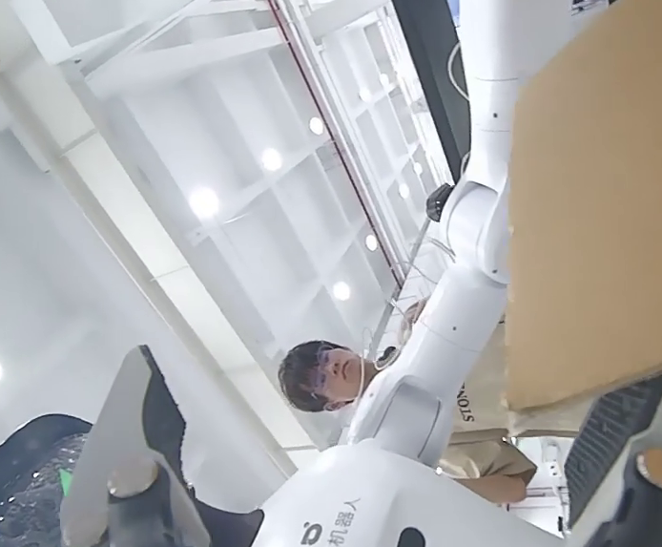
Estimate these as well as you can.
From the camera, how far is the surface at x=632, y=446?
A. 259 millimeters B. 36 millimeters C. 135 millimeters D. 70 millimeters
D.
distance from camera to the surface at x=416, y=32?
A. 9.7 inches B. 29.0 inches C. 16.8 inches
B.
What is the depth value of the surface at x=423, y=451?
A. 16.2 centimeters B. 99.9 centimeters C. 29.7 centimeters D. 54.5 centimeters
D.
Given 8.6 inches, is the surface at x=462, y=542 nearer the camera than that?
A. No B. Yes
A.
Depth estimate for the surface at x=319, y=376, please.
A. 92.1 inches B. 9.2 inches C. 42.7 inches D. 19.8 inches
C.
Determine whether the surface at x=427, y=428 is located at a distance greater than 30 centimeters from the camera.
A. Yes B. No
A.
